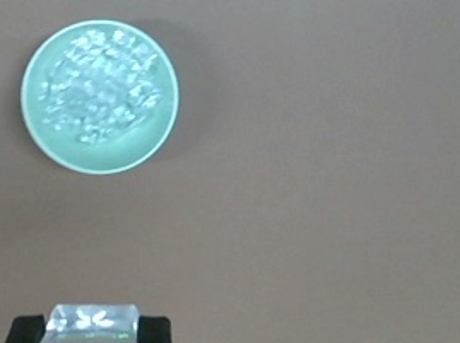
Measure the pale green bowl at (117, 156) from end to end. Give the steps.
Real size ≈ 13.6 cm
Edge pixels: (21, 96), (176, 96)
Size in the image = 176 - 21 = 155 px
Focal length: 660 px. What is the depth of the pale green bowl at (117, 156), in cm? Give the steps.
Depth = focal length * real size / size in the image = 660 * 13.6 / 155 = 57.9 cm
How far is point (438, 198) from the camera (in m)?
0.65
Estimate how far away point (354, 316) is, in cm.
66.8
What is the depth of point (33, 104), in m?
0.59
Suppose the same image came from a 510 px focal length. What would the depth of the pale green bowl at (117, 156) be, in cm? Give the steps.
Depth = focal length * real size / size in the image = 510 * 13.6 / 155 = 44.7 cm
